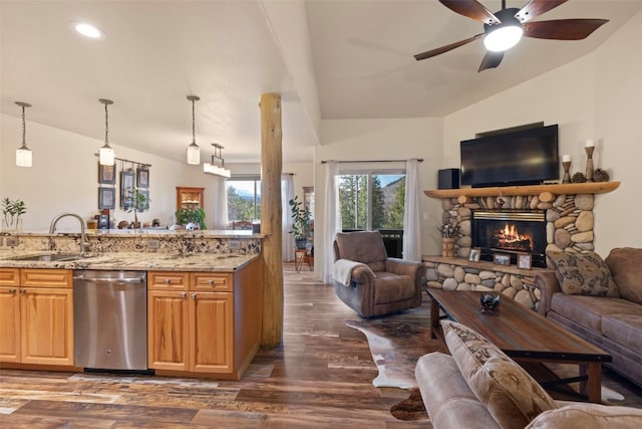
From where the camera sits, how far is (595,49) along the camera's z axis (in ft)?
11.4

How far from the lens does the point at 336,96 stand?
4.68 m

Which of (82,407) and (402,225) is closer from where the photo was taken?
(82,407)

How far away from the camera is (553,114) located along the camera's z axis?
3873 millimetres

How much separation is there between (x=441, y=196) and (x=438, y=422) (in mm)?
4396

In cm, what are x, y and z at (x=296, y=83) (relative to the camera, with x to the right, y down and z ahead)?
(-23, -122, 281)

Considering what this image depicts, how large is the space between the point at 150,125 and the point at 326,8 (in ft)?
9.23

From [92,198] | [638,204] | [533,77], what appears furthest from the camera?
[92,198]

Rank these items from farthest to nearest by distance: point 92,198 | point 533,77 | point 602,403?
point 92,198, point 533,77, point 602,403

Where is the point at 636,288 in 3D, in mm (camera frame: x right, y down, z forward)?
(2797, 658, 2670)

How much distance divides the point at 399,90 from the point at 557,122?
6.82 feet

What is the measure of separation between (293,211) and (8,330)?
466cm

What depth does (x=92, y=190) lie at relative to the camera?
4914mm

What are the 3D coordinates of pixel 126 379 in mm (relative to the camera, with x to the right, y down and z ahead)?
(-1523, 1291, 2363)

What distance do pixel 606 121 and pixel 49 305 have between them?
18.7 feet

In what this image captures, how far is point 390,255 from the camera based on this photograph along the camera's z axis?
205 inches

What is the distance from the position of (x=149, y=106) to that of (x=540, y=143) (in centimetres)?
486

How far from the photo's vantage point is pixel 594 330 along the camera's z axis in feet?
8.00

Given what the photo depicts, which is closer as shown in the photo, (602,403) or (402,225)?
(602,403)

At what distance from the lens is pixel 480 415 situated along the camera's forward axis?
3.01 ft

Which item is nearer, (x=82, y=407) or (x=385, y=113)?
(x=82, y=407)

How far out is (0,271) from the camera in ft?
7.91

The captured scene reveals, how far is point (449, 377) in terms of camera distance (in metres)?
1.13
